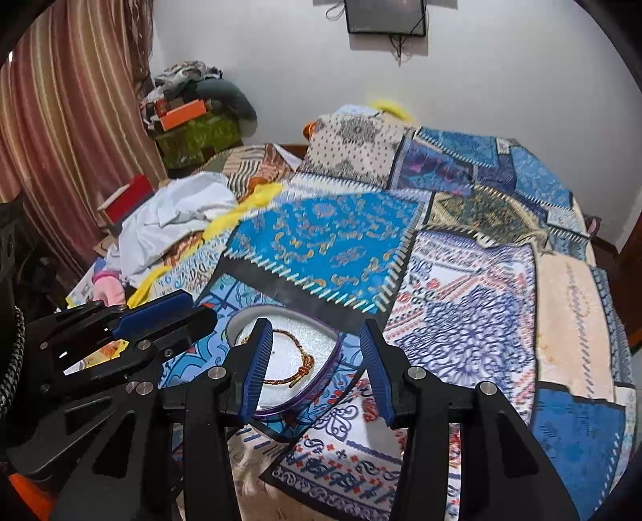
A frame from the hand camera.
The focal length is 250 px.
How far away from the viewer does the surface at 354,174 sit (cm)? No need to be exact.

Somewhere near 52 centimeters.

Depth estimate for the surface at 218,390, please. Use cm. No need to be exact.

Its depth is about 7 centimeters.

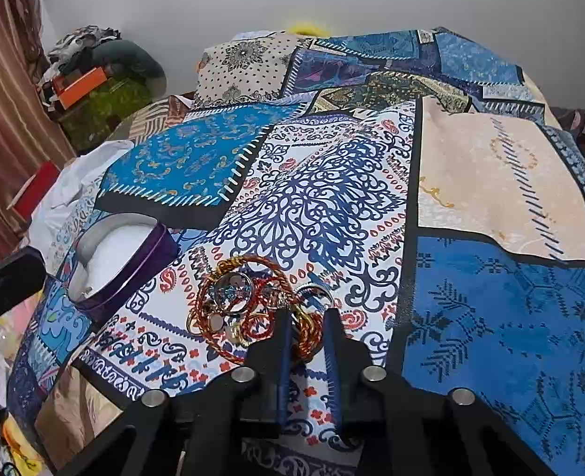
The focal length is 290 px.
How far away from the viewer does the surface at 317,186 sit (cm)? No need to be exact.

Somewhere near 18 centimeters.

Depth estimate for the surface at 506,237, please. Use cm. No need to be exact.

Its depth is about 14 centimeters.

